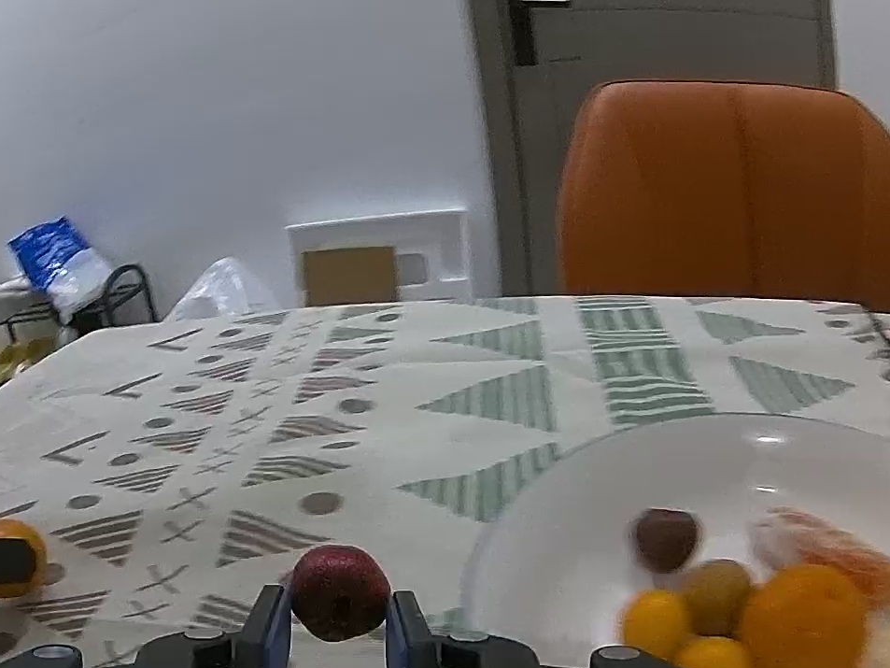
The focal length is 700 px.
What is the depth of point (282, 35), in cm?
150.3
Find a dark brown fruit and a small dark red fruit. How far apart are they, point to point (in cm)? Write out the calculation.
Dark brown fruit: pixel (668, 535), depth ≈ 22.6 cm
Small dark red fruit: pixel (341, 589), depth ≈ 13.5 cm
Difference in the image plane ≈ 11.5 cm
Depth difference = 22.6 − 13.5 = 9.1 cm
Total distance = √(difference in the image plane² + depth difference²) = √(11.5² + 9.1²) = 14.7 cm
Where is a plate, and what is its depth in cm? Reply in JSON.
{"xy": [554, 573], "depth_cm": 22.3}
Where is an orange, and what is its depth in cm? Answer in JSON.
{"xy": [802, 628], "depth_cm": 16.2}
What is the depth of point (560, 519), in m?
0.237
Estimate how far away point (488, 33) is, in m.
1.382
